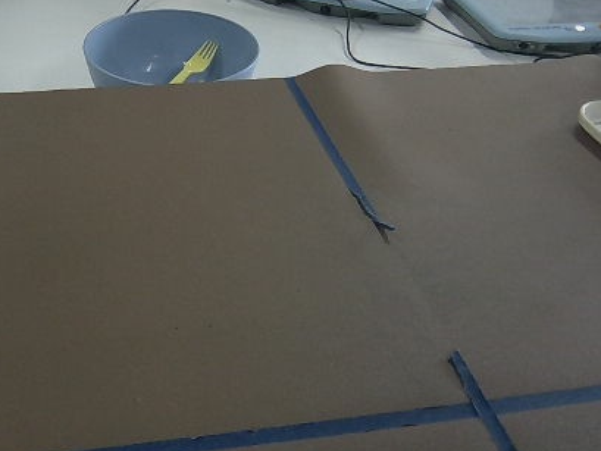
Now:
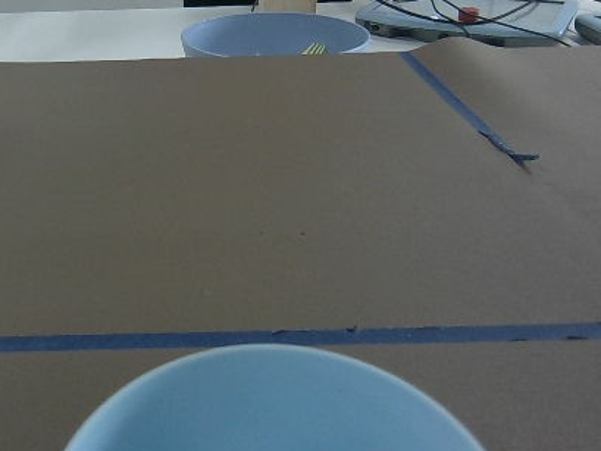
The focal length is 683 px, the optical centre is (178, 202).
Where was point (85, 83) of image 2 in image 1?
[0, 127]
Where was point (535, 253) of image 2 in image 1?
[386, 337]
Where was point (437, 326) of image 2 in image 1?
[312, 422]
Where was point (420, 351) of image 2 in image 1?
[301, 449]
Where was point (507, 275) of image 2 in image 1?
[365, 363]
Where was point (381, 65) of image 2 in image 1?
[270, 97]
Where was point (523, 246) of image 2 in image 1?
[378, 328]
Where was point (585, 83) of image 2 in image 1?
[438, 120]
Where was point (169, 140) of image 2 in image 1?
[88, 210]
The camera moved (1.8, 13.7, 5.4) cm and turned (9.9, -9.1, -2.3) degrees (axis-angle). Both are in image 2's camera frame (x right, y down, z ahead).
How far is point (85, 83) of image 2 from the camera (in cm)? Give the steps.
Match in image 1: (0, 127)
Lens distortion: small
With the camera's turn undone = (0, 127) rotated by (-9.9, 9.1, 2.3) degrees = (114, 241)
Parallax in y = 241 − 83 = 158 px
Pixels from centre = 241 − 202 = 39 px
Depth = (focal length × move down − pixels from centre × move ahead) ÷ parallax = (683 × 13.7 − 39 × 5.4) ÷ 158 = (9357.1 − 210.6) ÷ 158 = 9146.5 ÷ 158 = 57.9 cm
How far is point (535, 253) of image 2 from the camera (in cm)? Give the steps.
Match in image 1: (386, 337)
Lens distortion: small
With the camera's turn undone = (386, 337) rotated by (-9.9, 9.1, 2.3) degrees = (518, 491)
Parallax in y = 491 − 253 = 238 px
Pixels from centre = 491 − 202 = 289 px
Depth = (focal length × move down − pixels from centre × move ahead) ÷ parallax = (683 × 13.7 − 289 × 5.4) ÷ 238 = (9357.1 − 1560.6) ÷ 238 = 7796.5 ÷ 238 = 32.8 cm
